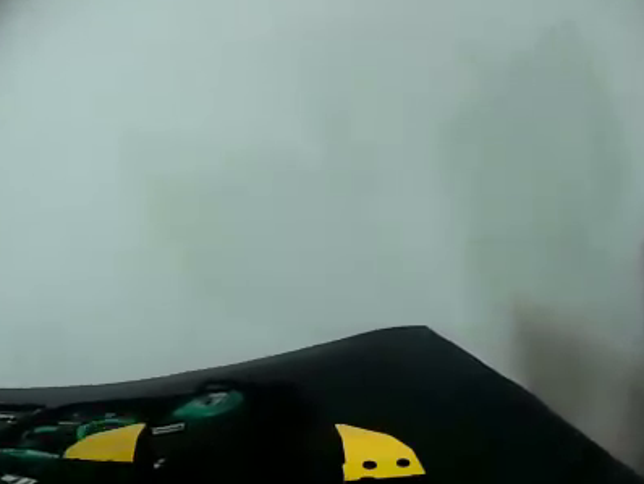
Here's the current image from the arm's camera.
The depth of point (233,60) is 58.5 centimeters.
Along the camera's viewing axis, point (4,148) is 60.4 centimeters out.
The camera's distance to point (199,426) comes out to 21.4 centimeters.
The distance between the lens and point (461,109) is 56.0 centimeters.
The camera's distance to point (52,332) comes out to 57.8 centimeters.
Point (50,63) appears at a camera distance of 61.0 centimeters.
Measured in 3D, the distance from point (52,332) to point (50,63) is 71.5 centimeters.
The camera is separated from point (143,70) by 59.3 centimeters.
